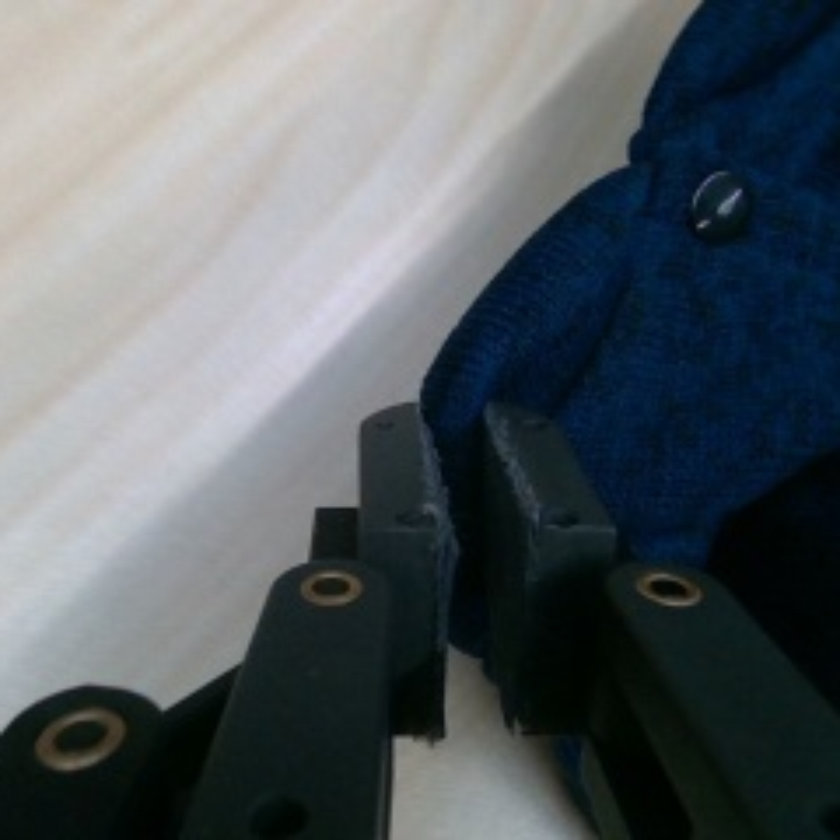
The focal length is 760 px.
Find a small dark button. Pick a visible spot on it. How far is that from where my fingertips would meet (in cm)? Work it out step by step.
Where the fingertips would meet: pixel (454, 463), depth ~ 11.2 cm
Small dark button: pixel (715, 201), depth ~ 11.8 cm
Forward = object depth - fingertip depth = 11.8 - 11.2 = 0.6 cm
Right of the fingertips ~ 4.2 cm
Down from the fingertips ~ -4.1 cm
Distance = sqrt(forward**2 + right**2 + down**2) = sqrt(0.6**2 + 4.2**2 + (-4.1)**2) = 5.9 cm
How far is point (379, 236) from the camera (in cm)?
18.2
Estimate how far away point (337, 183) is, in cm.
18.6
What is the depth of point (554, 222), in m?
0.10
